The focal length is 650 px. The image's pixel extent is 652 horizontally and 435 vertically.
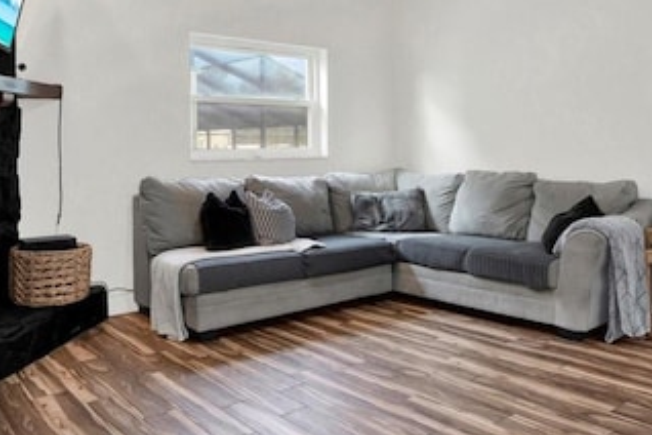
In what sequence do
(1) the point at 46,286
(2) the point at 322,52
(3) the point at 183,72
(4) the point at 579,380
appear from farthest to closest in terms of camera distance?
(2) the point at 322,52 > (3) the point at 183,72 > (1) the point at 46,286 > (4) the point at 579,380

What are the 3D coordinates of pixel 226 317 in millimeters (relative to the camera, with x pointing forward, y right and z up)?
(3792, -573, -563)

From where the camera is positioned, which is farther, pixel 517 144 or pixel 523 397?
pixel 517 144

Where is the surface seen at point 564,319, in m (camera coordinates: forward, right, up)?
(3.67, 1.33, -0.56)

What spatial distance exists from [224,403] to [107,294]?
1.66 m

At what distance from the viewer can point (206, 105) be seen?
4.86 meters

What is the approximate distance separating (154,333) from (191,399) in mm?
1094

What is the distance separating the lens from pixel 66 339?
3672 millimetres

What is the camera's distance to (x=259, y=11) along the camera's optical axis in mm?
4962

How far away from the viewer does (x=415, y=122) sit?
5722mm

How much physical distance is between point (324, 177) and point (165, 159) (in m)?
1.25

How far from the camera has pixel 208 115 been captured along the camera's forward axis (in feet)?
16.0

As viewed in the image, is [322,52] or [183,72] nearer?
[183,72]

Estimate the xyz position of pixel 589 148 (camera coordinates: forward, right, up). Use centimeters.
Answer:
(450, 183, 48)

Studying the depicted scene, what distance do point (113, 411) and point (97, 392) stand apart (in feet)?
0.79

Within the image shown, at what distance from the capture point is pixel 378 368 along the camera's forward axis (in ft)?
10.7

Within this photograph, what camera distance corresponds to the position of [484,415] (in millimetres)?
2671

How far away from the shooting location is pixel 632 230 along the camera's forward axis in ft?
12.2

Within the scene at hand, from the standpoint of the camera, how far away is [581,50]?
4483 mm

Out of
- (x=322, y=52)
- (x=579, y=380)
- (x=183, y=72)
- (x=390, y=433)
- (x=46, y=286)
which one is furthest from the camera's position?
(x=322, y=52)

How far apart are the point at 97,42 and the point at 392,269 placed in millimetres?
2531

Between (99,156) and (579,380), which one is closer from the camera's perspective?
(579,380)

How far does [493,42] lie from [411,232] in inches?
64.7
